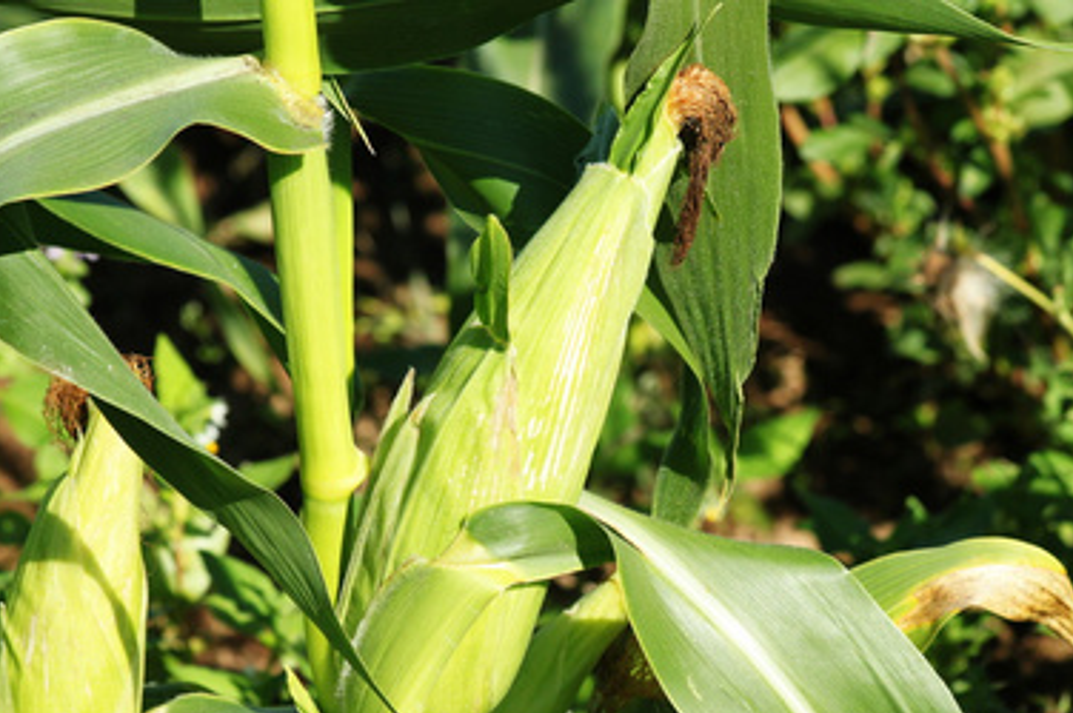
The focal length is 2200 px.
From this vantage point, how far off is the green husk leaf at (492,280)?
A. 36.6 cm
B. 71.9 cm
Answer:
B. 71.9 cm
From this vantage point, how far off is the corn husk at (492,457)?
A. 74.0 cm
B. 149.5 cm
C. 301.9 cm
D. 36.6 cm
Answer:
A. 74.0 cm
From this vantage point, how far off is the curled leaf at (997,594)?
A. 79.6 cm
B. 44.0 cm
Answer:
A. 79.6 cm
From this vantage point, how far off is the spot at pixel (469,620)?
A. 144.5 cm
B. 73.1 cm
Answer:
B. 73.1 cm
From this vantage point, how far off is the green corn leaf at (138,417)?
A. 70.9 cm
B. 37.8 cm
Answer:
A. 70.9 cm
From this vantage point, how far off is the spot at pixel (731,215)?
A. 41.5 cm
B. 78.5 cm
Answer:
B. 78.5 cm
